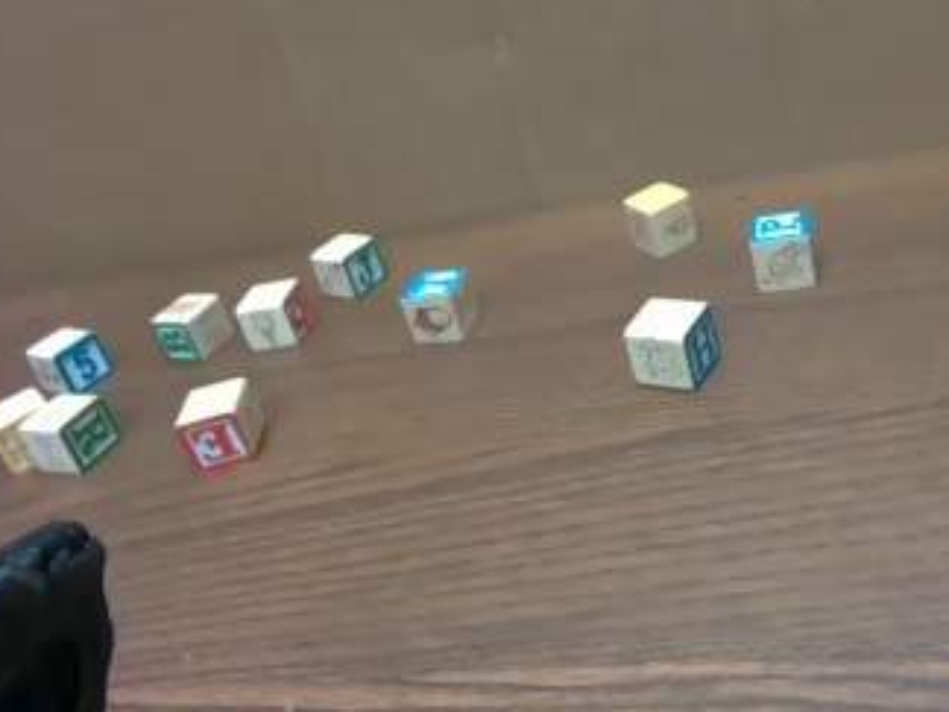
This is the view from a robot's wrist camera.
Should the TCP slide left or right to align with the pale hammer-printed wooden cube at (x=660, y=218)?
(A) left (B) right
(B)
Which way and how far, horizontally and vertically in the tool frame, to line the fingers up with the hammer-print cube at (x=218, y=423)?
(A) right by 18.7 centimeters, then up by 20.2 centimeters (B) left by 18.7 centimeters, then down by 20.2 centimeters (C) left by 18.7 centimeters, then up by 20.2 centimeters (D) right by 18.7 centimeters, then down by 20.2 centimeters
(B)
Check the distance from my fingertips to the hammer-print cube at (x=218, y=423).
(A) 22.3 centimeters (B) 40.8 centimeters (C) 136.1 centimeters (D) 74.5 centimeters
(B)
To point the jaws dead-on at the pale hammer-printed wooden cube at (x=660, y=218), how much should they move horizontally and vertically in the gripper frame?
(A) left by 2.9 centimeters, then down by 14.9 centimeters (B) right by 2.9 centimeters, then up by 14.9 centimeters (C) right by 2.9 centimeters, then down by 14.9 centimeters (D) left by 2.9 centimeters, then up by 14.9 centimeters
(C)
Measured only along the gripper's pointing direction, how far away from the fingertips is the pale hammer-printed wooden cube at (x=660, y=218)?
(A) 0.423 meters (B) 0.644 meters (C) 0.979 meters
(A)
